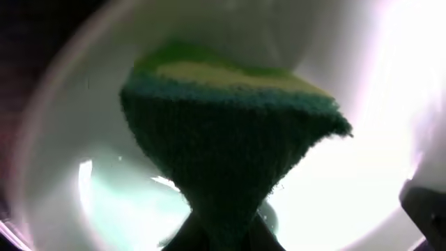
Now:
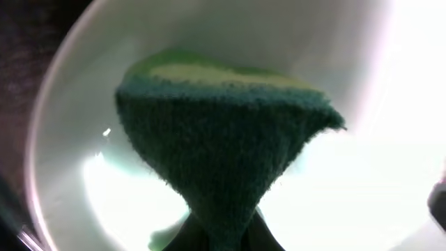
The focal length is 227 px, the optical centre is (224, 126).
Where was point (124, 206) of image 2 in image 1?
[132, 210]
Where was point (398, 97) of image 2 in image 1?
[392, 103]
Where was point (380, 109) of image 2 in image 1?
[376, 114]
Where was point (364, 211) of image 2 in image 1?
[356, 205]
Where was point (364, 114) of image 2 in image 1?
[362, 119]
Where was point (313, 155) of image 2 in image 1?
[315, 157]
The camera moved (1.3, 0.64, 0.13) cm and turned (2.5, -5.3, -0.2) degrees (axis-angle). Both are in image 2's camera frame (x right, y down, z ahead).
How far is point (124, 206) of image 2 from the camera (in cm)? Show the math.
Same point in image 1: (132, 210)
Lens distortion: small
Corrected for the turn = (132, 210) rotated by (-2.5, 5.3, 0.2) degrees = (154, 218)
Shift in x = 154 - 124 = 30 px
Pixels from centre = 154 - 224 = -70 px
Depth = (focal length * move right - pixels from centre * move ahead) / shift = (227 * 1.3 - (-70) * 0.13) / 30 = (295.1 - (-9.1)) / 30 = 304.2 / 30 = 10.1 cm
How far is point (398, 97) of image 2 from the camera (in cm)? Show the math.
Same point in image 1: (392, 103)
Lens distortion: small
Corrected for the turn = (392, 103) rotated by (-2.5, 5.3, 0.2) degrees = (426, 112)
Shift in x = 426 - 398 = 28 px
Pixels from centre = 426 - 224 = 202 px
Depth = (focal length * move right - pixels from centre * move ahead) / shift = (227 * 1.3 - 202 * 0.13) / 28 = (295.1 - 26.26) / 28 = 268.84 / 28 = 9.6 cm
